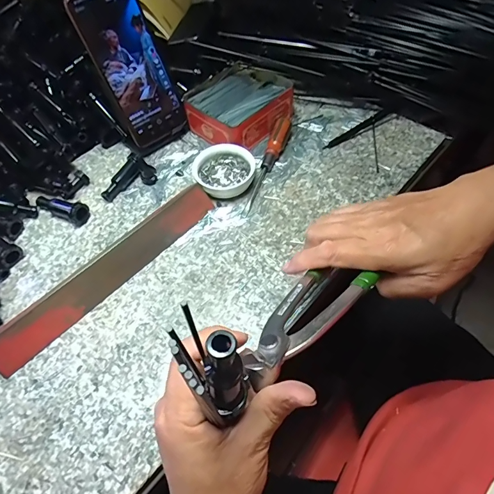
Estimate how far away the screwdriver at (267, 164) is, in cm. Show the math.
Opposite edges: (288, 116), (245, 216)
Actual size parallel to the image plane ≈ 13.3 cm
Size in the image = sqrt((288 - 245)^2 + (216 - 116)^2) = 109 px
Focal length ≈ 370 px
Distance from the camera = focal length * actual size / size in the image = 370 * 13.3 / 109 = 45.1 cm
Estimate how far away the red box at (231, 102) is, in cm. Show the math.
Opposite edges: (184, 106), (293, 106)
Actual size parallel to the image plane ≈ 14.5 cm
Size in the image = 293 - 184 = 109 px
Distance from the camera = focal length * actual size / size in the image = 370 * 14.5 / 109 = 49.2 cm
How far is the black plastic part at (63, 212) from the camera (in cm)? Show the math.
Opposite edges: (38, 196), (88, 220)
Actual size parallel to the image plane ≈ 6.3 cm
Size in the image = sqrt((88 - 38)^2 + (220 - 196)^2) = 55 px
Distance from the camera = focal length * actual size / size in the image = 370 * 6.3 / 55 = 42.4 cm
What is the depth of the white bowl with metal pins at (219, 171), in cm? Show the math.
Opposite edges: (191, 171), (255, 171)
Actual size parallel to the image plane ≈ 7.6 cm
Size in the image = 255 - 191 = 64 px
Distance from the camera = focal length * actual size / size in the image = 370 * 7.6 / 64 = 43.9 cm
